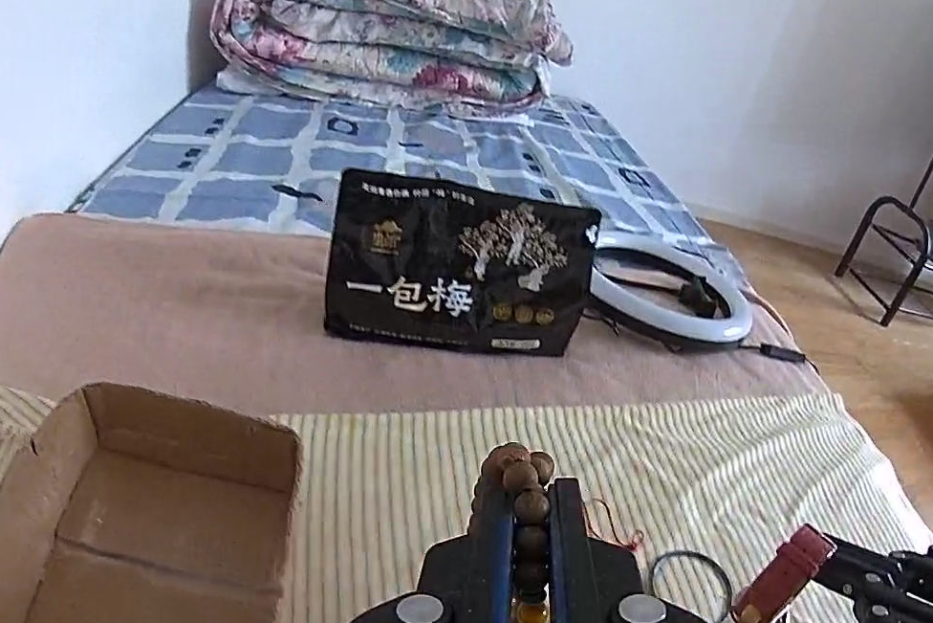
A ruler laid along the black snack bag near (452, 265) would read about 0.231 metres.
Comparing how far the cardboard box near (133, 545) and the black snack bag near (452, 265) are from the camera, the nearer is the cardboard box.
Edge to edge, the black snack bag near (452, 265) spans 0.143 metres.
